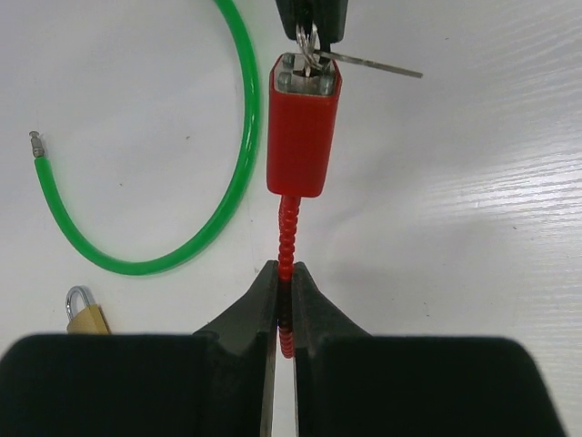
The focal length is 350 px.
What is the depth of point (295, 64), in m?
0.091
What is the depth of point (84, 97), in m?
0.369
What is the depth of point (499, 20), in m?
0.189
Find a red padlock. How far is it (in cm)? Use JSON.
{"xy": [304, 102], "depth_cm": 9.3}
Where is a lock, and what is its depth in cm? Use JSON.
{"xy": [87, 320], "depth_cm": 34.1}
